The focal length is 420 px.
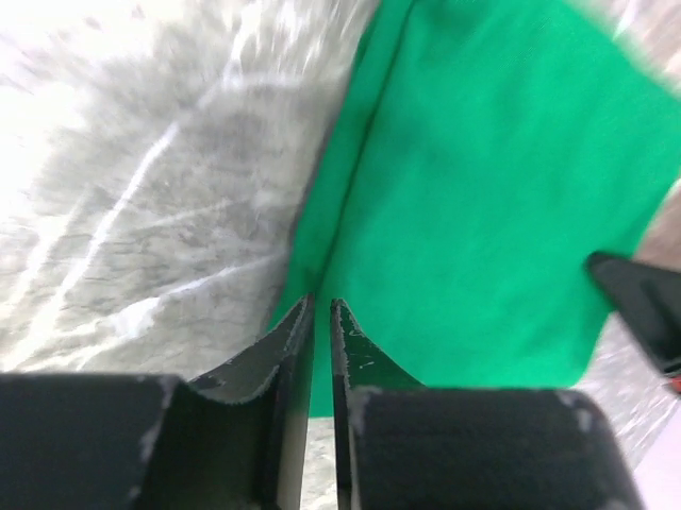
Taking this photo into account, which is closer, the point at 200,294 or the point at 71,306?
the point at 71,306

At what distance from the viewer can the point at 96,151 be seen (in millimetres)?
134

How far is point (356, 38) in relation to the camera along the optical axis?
6.23 inches

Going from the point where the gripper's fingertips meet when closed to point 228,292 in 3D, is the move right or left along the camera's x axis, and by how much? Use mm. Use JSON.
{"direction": "left", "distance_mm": 41}

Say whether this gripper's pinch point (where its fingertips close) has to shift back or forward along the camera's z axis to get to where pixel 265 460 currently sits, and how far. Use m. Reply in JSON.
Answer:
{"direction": "back", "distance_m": 0.090}

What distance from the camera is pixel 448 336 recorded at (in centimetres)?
22.9

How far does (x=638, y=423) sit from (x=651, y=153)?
0.415m

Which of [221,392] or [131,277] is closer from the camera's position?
[221,392]

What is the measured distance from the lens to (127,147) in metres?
0.137

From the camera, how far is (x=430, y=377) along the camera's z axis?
0.746 feet

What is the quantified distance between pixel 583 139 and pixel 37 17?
0.240 metres

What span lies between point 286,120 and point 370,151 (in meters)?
0.036

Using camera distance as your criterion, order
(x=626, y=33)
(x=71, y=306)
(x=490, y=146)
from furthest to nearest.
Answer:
1. (x=626, y=33)
2. (x=490, y=146)
3. (x=71, y=306)

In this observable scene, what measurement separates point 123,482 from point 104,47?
0.136 meters

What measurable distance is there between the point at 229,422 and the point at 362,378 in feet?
0.124

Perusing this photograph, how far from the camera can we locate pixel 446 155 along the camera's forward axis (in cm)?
18.5

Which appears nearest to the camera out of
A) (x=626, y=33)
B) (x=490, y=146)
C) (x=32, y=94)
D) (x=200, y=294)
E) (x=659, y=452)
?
(x=32, y=94)

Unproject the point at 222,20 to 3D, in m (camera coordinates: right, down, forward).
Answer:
(-0.038, -0.078, 0.135)

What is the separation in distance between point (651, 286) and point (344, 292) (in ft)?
0.662

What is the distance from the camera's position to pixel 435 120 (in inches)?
6.96

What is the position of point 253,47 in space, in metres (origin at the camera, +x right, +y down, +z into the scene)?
(-0.029, -0.073, 0.143)

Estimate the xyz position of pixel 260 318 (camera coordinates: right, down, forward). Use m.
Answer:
(-0.036, 0.028, 0.189)

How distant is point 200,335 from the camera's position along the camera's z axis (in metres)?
0.178

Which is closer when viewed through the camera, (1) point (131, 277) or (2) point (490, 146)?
(1) point (131, 277)

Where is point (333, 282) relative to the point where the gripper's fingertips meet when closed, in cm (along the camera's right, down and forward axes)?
(0.4, -0.7, 3.3)

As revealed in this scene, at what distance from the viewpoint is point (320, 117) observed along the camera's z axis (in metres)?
0.164

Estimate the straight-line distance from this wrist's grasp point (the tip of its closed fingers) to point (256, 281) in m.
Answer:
0.044
